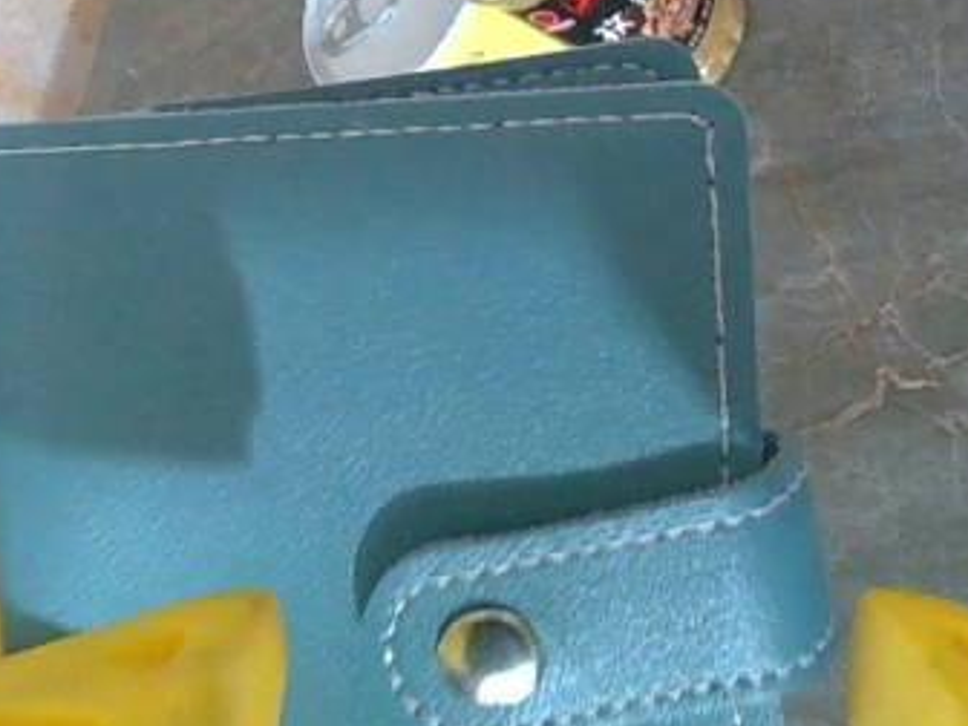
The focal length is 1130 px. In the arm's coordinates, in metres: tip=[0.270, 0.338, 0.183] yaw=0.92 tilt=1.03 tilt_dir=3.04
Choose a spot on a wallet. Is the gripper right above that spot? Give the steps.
Wallet: pixel (390, 358)
Spot straight below the gripper: (653, 645)
Offset right in the image ≈ -0.015 m
Offset up in the image ≈ 0.025 m
Image right, in the arm's axes = (cos(yaw), sin(yaw)) = (cos(0.92), sin(0.92)) = (0.606, 0.796)
Image up, in the arm's axes = (-sin(yaw), cos(yaw)) = (-0.796, 0.606)
Move = offset right · image right + offset up · image up = -0.015 · (0.606, 0.796) + 0.025 · (-0.796, 0.606) = (-0.029, 0.003) m
Goal = tip + move = (0.270, 0.338) + (-0.029, 0.003) = (0.241, 0.341) m
Distance to move = √((-0.029)² + 0.003²) = 0.029 m
Lined up (within 0.02 m)? 0.029 ≥ 0.02, so no
